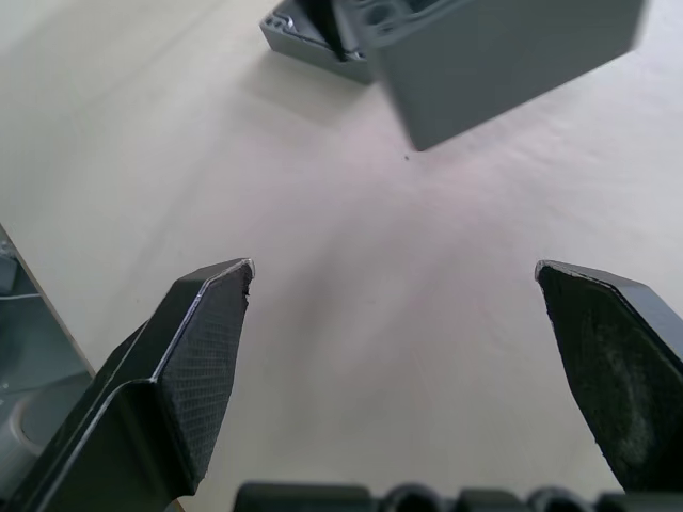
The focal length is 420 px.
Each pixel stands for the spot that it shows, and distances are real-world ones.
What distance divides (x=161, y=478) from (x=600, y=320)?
81mm

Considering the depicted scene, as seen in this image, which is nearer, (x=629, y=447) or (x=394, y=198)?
(x=629, y=447)

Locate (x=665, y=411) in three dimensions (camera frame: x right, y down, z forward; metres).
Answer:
(0.049, 0.024, 0.062)

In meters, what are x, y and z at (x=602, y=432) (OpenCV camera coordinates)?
(0.047, 0.032, 0.074)

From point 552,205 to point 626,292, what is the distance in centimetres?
9.2

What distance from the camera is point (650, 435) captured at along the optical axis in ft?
0.20

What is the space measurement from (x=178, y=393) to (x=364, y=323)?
96 millimetres

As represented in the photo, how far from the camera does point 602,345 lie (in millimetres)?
75

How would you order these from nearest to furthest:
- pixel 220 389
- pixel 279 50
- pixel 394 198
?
pixel 220 389
pixel 394 198
pixel 279 50

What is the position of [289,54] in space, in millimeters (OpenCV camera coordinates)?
(-30, -115, 240)

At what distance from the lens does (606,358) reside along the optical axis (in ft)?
0.24

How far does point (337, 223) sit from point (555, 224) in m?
0.09

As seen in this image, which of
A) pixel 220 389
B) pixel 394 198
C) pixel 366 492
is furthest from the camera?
pixel 394 198

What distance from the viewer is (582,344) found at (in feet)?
0.27

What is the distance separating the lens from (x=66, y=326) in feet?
0.69

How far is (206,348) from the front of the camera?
0.07 meters

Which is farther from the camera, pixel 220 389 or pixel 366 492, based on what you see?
pixel 220 389

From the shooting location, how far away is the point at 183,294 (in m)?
0.07

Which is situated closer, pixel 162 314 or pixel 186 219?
pixel 162 314

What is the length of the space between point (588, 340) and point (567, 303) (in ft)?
0.04

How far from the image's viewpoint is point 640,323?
6.7cm

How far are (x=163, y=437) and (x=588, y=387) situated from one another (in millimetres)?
76

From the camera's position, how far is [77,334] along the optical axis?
20.5cm
